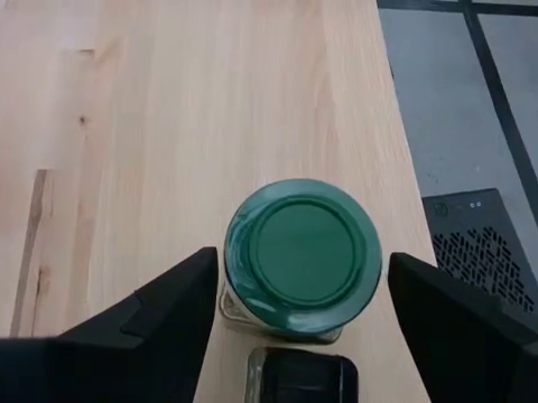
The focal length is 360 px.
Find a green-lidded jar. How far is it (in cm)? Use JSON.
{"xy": [304, 252], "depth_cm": 10.2}
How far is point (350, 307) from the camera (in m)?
0.098
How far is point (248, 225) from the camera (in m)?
0.106
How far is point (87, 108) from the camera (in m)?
0.398
